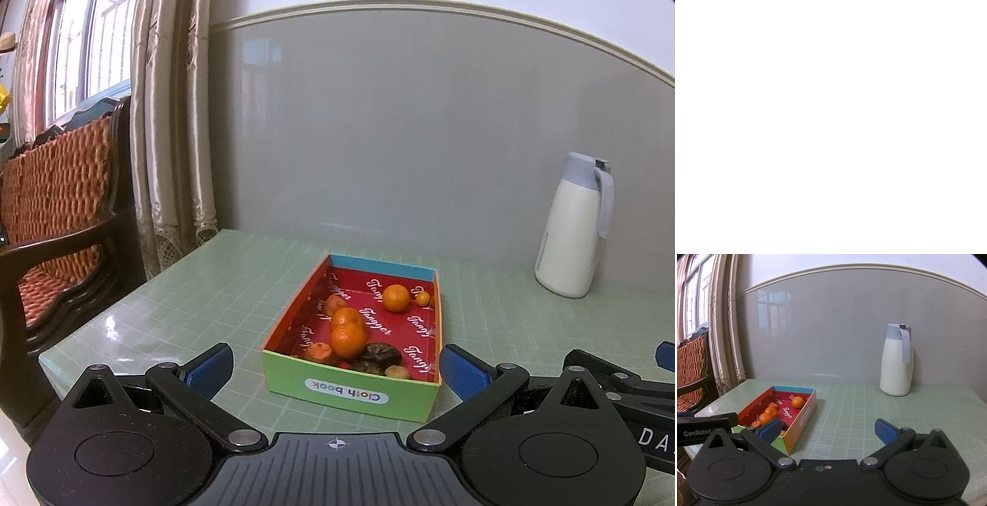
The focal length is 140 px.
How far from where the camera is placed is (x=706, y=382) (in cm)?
66.0

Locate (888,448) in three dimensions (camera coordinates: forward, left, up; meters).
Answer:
(0.066, -0.031, -0.032)

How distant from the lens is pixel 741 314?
66.3 centimetres

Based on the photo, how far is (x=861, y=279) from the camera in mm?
472

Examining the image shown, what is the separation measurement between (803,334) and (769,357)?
0.241 metres

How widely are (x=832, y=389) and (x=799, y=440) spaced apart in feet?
0.982

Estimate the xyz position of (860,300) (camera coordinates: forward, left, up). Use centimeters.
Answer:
(51.0, -13.2, 35.7)

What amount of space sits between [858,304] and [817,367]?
338 millimetres

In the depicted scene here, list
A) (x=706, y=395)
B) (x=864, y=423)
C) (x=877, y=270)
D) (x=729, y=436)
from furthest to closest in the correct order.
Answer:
(x=706, y=395) → (x=877, y=270) → (x=864, y=423) → (x=729, y=436)

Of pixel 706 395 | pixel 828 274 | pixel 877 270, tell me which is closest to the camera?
pixel 877 270

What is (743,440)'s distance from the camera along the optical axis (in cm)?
7.5

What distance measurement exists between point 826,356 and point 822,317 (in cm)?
17.2

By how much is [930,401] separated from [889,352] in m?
0.244

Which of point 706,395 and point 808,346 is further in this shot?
point 706,395

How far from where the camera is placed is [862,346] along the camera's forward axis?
22.91 inches

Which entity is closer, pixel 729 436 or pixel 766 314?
pixel 729 436

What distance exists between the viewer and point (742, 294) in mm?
616

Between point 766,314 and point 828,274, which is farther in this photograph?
point 766,314

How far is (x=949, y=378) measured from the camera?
1.688 ft

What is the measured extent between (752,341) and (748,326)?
9.5 centimetres

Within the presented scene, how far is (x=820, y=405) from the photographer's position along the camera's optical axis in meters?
0.478

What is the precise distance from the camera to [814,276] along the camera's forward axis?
20.14 inches

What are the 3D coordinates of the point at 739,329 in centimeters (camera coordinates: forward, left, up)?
(70.3, 53.7, 34.1)
